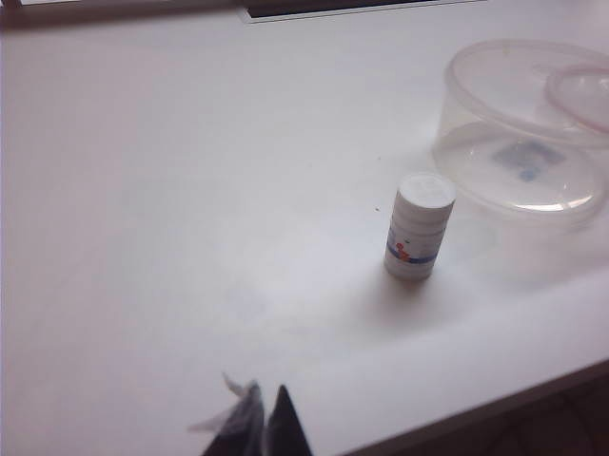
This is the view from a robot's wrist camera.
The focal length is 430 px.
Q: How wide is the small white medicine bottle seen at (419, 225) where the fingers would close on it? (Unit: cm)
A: 3.2 cm wide.
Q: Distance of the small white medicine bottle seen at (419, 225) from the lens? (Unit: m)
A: Close to 0.240 m.
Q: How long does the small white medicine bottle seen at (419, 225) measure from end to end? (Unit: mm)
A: Roughly 70 mm at its longest.
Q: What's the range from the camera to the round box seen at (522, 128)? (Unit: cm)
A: Depth: 28.5 cm.
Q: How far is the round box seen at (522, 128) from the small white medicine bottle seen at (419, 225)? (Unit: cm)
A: approx 11.0 cm
